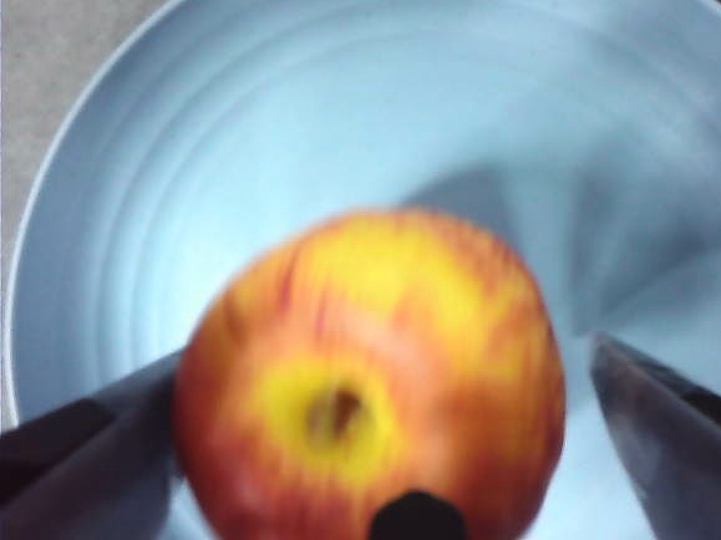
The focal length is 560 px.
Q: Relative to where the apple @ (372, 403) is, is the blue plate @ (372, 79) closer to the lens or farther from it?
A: Farther
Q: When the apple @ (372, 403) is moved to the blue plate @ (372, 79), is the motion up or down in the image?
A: Up
